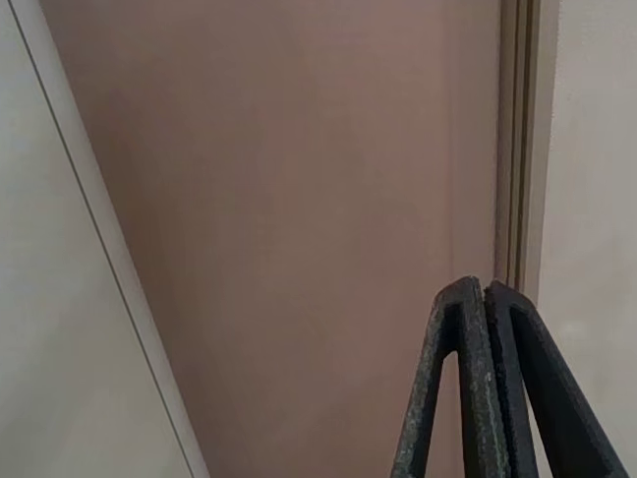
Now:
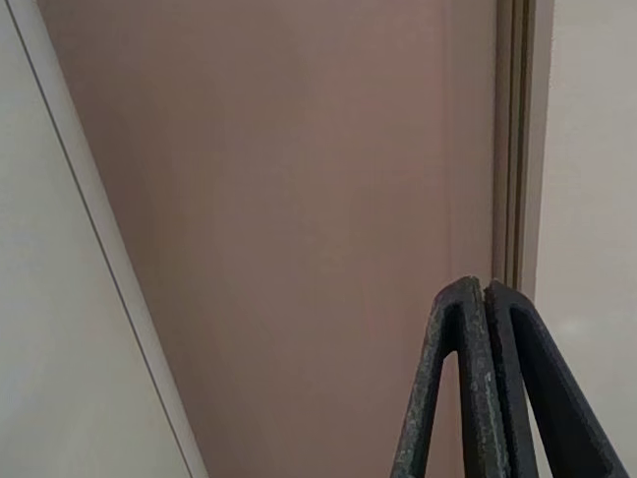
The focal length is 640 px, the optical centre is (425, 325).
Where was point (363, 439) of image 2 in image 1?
[364, 438]
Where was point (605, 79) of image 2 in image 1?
[610, 76]
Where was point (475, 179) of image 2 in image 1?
[478, 177]
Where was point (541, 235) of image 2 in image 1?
[545, 234]
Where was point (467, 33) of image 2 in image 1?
[471, 30]
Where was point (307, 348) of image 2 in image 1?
[308, 347]
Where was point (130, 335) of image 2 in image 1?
[130, 333]
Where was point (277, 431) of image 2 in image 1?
[278, 429]
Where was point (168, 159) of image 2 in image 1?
[169, 156]
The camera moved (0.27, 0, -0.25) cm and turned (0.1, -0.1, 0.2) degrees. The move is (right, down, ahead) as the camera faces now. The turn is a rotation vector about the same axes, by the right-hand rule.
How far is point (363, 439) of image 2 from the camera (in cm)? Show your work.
Same point in image 1: (364, 438)
Lens distortion: small
With the camera's turn undone = (364, 438) rotated by (-0.1, 0.1, -0.2) degrees = (366, 439)
Parallax in x = 366 - 363 = 3 px, too small to triangulate
Depth by eye ≈ 70.9 cm
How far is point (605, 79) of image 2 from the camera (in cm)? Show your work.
Same point in image 1: (610, 76)
Lens distortion: small
With the camera's turn undone = (610, 76) rotated by (-0.1, 0.1, -0.2) degrees = (610, 77)
Parallax in x = 610 - 605 = 5 px, too small to triangulate
Depth by eye ≈ 36.8 cm
